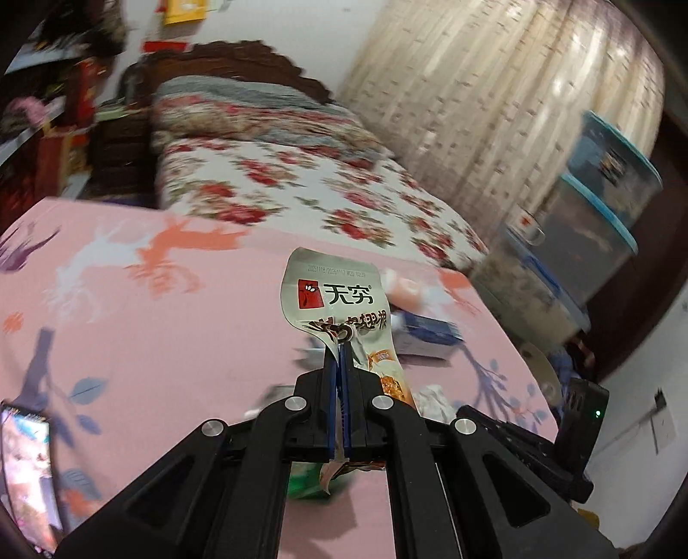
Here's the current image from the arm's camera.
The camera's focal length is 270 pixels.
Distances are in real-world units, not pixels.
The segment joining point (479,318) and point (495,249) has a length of 33.3 cm.
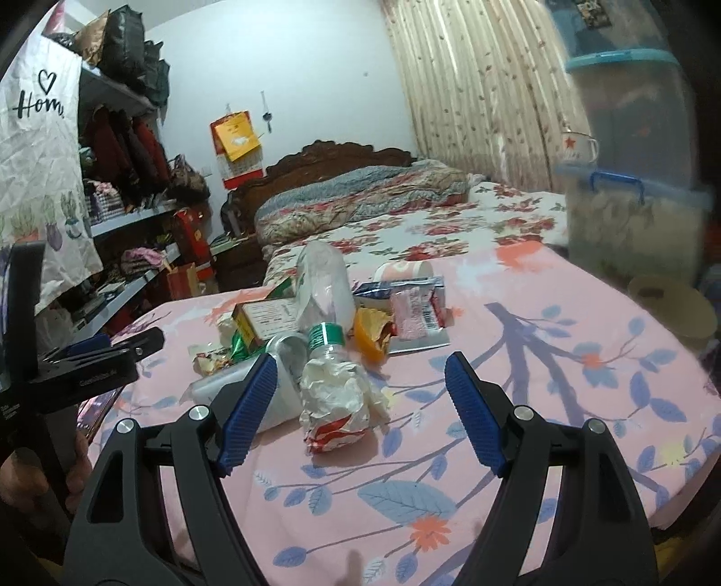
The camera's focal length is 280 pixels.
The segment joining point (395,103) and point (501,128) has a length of 130.2 cm.
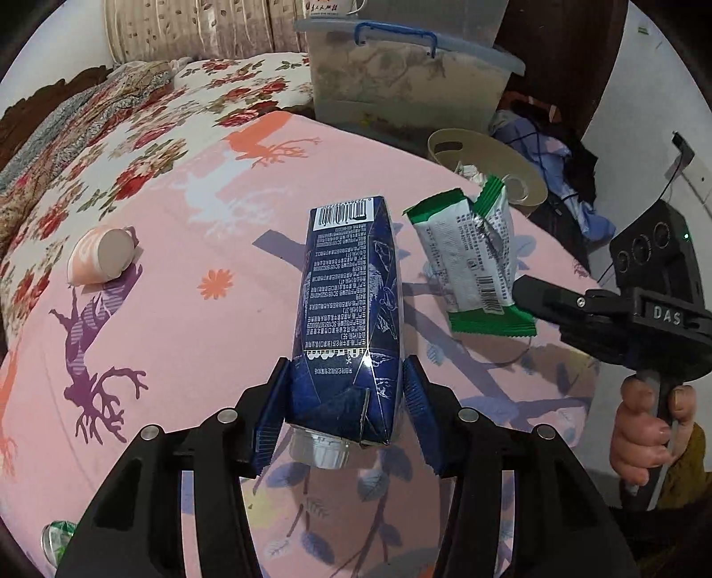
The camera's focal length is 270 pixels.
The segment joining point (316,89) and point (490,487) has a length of 69.3 cm.
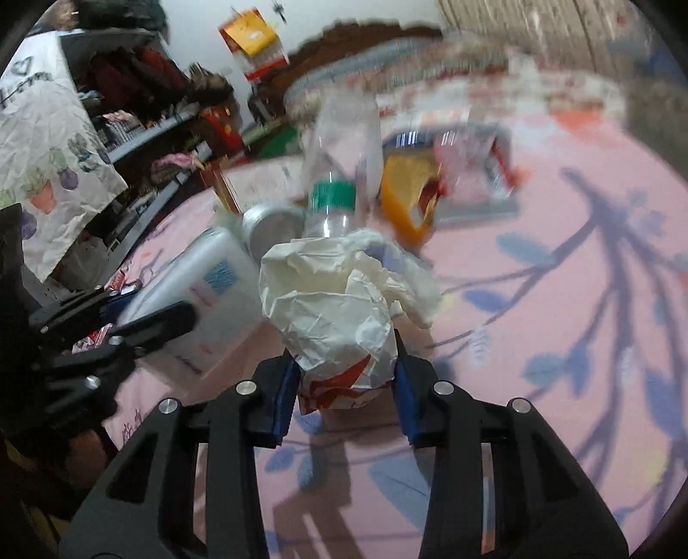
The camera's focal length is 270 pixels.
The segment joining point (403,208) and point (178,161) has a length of 169.2 cm.
